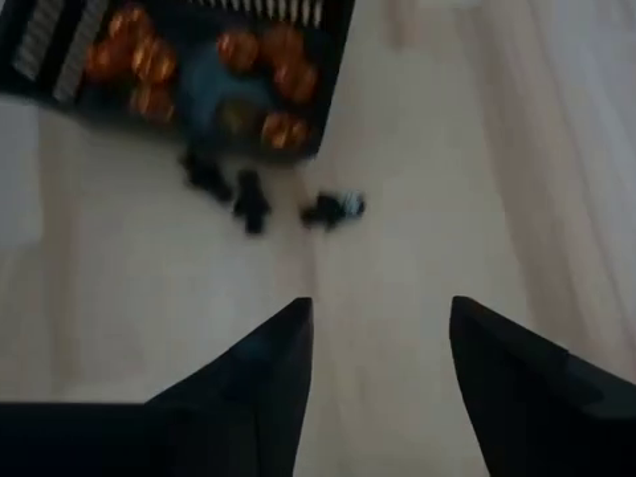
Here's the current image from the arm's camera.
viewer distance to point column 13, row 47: 20.4 cm
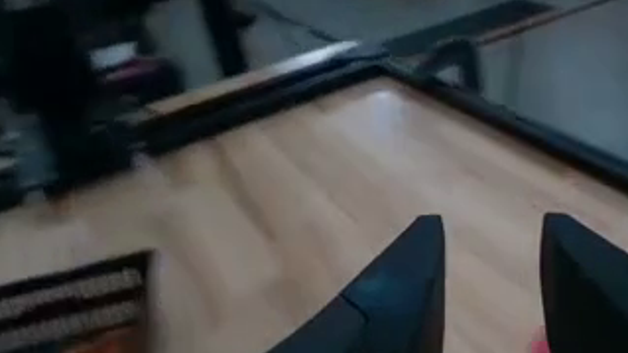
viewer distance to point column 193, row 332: 46.4 cm
